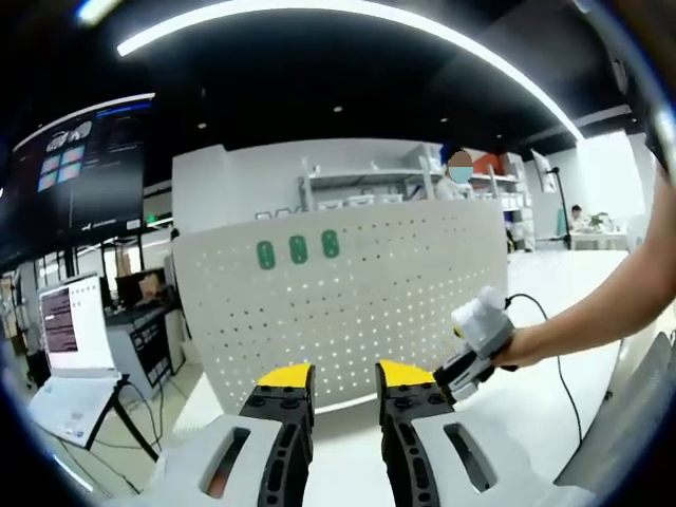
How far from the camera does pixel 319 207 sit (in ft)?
7.438

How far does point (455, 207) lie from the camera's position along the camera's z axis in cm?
41.6

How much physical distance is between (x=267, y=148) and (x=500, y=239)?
298.6 cm

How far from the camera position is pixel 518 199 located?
315.7cm

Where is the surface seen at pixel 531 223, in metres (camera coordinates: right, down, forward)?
(3.802, -0.708, 3.231)

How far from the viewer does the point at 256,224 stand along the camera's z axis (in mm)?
329

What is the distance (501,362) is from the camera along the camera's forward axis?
215 mm

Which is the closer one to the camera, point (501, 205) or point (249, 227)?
point (249, 227)

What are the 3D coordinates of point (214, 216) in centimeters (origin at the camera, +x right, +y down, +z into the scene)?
(-154.3, -52.3, 239.8)

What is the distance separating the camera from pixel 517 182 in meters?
3.283

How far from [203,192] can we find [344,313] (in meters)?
2.791

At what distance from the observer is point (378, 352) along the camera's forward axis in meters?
0.386

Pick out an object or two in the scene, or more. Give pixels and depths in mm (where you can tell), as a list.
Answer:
- white pegboard (349, 302): 369 mm
- laptop (72, 349)
- cable (559, 359)

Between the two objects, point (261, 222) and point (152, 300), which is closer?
point (261, 222)

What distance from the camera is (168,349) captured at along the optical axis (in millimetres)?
1686

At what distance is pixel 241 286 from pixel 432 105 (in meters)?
3.073

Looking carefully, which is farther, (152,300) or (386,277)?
(152,300)

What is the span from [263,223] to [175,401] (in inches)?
82.16
